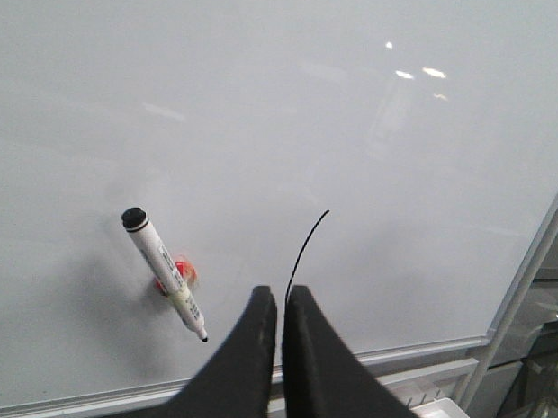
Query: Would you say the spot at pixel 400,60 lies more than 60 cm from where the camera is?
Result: No.
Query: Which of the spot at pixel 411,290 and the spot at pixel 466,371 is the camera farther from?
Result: The spot at pixel 466,371.
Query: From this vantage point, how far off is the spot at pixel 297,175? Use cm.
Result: 35.7 cm.
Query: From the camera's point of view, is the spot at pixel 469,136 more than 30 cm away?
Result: Yes.
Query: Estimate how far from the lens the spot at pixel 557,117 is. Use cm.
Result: 55.6 cm.
